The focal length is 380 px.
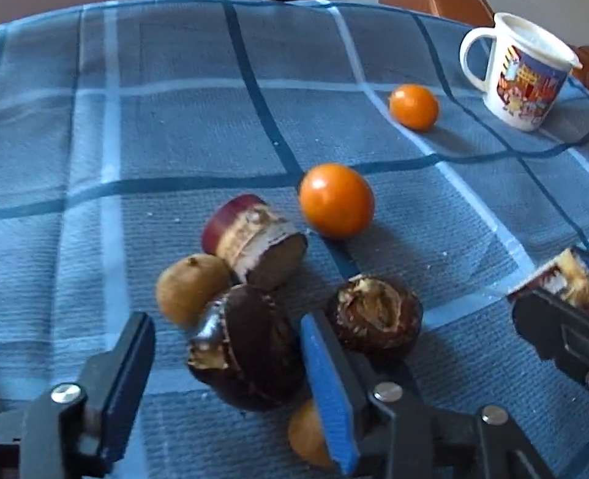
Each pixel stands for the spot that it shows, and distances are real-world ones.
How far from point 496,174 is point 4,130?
13.98 inches

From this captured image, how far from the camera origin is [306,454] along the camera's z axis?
10.3 cm

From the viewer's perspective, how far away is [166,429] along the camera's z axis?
11.0 cm

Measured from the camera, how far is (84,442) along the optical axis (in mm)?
59

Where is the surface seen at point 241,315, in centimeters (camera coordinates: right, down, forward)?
(-1.6, 2.3, 11.0)

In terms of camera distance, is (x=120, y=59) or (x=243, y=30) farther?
(x=243, y=30)

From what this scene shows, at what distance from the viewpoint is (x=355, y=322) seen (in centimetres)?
13.2

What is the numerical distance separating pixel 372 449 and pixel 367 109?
259 mm

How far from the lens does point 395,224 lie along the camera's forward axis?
198 millimetres

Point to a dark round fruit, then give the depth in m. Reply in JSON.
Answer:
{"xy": [243, 359], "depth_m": 0.103}

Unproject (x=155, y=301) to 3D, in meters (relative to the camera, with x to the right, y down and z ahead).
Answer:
(-0.055, 0.026, 0.143)

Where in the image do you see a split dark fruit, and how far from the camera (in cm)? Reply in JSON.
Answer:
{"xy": [375, 313], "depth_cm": 13.3}

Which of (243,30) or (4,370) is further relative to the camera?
(243,30)

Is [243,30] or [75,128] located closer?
[75,128]

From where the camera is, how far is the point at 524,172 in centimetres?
26.3

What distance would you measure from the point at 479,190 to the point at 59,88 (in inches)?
11.81

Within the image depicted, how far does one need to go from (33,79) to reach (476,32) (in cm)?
40.1

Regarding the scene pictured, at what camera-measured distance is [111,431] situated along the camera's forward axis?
64 mm

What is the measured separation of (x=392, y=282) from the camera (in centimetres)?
14.4
